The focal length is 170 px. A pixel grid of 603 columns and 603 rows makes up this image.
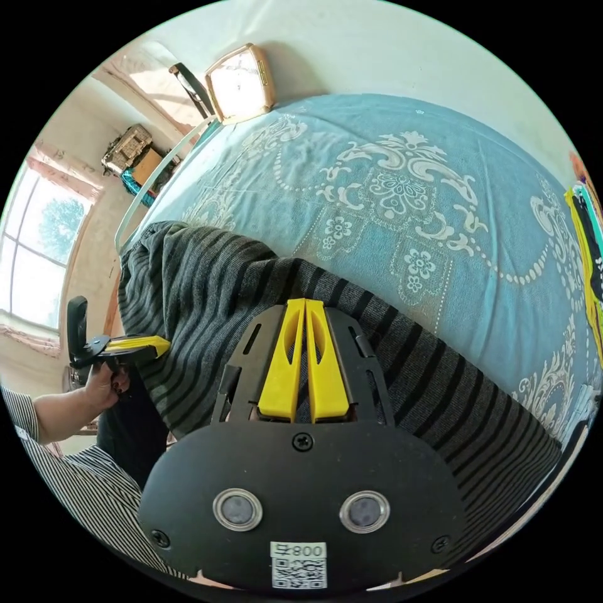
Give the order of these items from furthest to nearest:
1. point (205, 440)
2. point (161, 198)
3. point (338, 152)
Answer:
point (161, 198)
point (338, 152)
point (205, 440)

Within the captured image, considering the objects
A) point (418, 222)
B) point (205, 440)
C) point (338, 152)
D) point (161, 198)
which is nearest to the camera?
point (205, 440)

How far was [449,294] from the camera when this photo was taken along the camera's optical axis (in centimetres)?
15.7

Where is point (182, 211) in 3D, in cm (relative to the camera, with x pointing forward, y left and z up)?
(42.2, 36.9, 29.5)

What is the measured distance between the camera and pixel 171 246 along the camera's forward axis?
0.245m

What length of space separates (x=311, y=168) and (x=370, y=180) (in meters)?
0.119

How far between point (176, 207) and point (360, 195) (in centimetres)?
58.9

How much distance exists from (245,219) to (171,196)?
1.859 ft

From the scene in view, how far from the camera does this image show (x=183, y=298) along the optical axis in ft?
0.795

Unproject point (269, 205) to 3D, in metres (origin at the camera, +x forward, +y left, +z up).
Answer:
(0.281, 0.057, 0.180)

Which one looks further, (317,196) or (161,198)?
(161,198)

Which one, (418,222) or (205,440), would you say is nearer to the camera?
(205,440)

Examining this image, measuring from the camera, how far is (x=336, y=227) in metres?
0.224

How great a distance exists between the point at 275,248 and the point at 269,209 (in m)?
0.089

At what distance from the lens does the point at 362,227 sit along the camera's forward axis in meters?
0.212

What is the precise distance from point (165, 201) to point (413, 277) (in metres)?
0.892

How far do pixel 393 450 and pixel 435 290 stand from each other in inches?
7.33

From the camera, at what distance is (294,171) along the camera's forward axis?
11.15 inches

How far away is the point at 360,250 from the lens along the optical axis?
20.6cm

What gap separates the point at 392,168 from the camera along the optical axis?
213 mm

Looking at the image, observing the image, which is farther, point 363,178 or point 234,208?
point 234,208

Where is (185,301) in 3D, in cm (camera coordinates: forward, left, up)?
(24.2, 18.3, 0.9)

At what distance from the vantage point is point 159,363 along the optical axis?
10.26 inches
